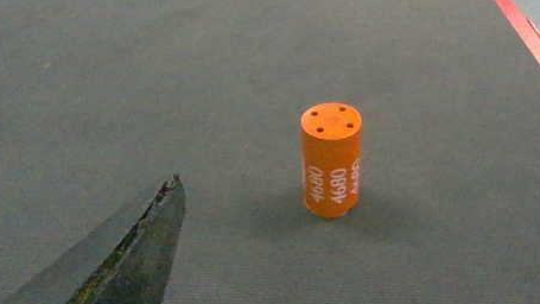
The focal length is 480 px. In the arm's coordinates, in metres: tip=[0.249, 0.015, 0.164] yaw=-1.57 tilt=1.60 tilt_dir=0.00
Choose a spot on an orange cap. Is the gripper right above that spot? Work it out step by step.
Orange cap: pixel (331, 162)
Going straight down, the gripper lands: below the picture
Offset right in the picture ≈ -0.011 m
Offset up in the picture ≈ 0.196 m
Picture right, in the arm's axes = (cos(yaw), sin(yaw)) = (cos(-1.57), sin(-1.57)) = (0.001, -1.000)
Picture up, in the arm's axes = (-sin(yaw), cos(yaw)) = (1.000, 0.001)
Move = offset right × picture right + offset up × picture up = -0.011 × (0.001, -1.000) + 0.196 × (1.000, 0.001) = (0.196, 0.011) m
Goal = tip + move = (0.249, 0.015) + (0.196, 0.011) = (0.445, 0.026) m
Length of the move = √(0.196² + 0.011²) = 0.196 m
Lined up (within 0.02 m)? 0.196 ≥ 0.02, so no
